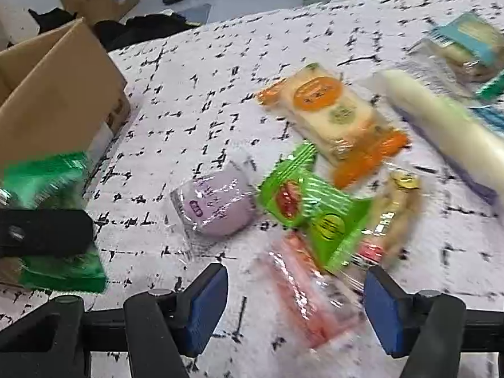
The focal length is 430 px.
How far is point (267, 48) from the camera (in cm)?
36.2
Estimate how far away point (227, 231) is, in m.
0.229
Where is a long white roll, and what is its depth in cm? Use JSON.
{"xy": [473, 143], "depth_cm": 19.1}
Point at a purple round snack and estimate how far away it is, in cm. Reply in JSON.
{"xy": [218, 203], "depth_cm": 22.7}
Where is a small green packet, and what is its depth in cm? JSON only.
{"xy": [312, 203], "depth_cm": 20.4}
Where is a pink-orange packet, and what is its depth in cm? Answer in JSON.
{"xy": [312, 298], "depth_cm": 18.2}
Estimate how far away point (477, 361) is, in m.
0.147
